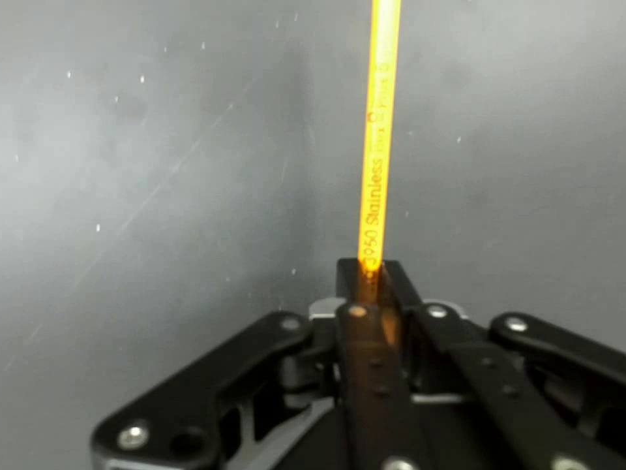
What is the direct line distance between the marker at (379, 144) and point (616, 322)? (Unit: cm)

17 centimetres

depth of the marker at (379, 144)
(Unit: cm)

14 centimetres

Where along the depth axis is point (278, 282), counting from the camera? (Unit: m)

0.22 metres

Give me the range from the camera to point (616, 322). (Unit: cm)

24 centimetres

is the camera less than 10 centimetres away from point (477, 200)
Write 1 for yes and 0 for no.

0

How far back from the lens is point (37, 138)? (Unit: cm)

20 centimetres

